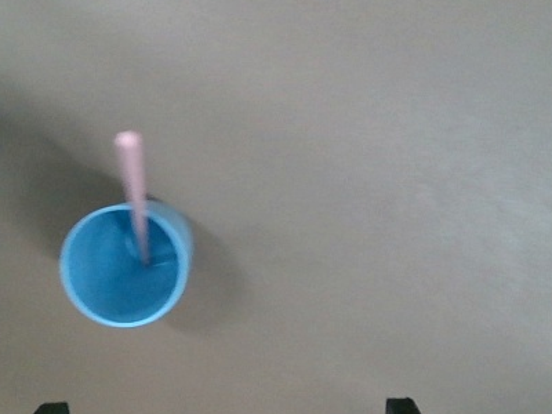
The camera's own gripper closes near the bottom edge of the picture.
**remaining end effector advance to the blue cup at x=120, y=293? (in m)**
roughly 0.222 m

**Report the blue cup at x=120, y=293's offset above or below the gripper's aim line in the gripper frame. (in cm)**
2.4 cm down

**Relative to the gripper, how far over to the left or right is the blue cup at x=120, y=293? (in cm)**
9.3 cm left

